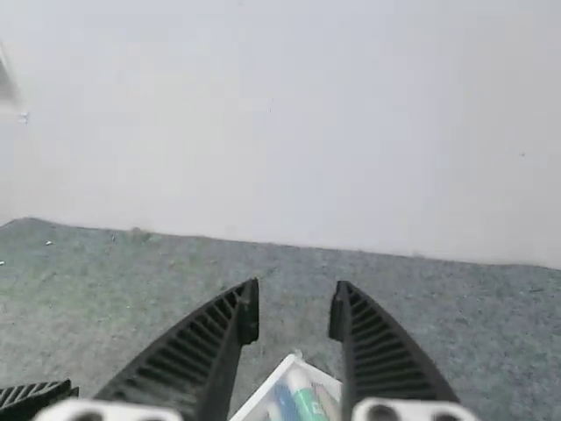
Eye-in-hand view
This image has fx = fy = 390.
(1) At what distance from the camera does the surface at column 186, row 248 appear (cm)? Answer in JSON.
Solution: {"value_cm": 55.9}
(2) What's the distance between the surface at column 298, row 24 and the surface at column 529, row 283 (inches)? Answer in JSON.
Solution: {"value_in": 14.4}
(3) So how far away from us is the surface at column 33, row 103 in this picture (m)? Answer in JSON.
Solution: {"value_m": 0.558}
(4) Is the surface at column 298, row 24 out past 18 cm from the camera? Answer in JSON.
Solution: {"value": true}
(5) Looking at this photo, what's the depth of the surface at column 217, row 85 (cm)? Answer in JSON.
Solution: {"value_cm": 46.1}
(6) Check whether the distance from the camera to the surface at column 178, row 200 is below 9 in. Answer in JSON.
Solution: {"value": false}
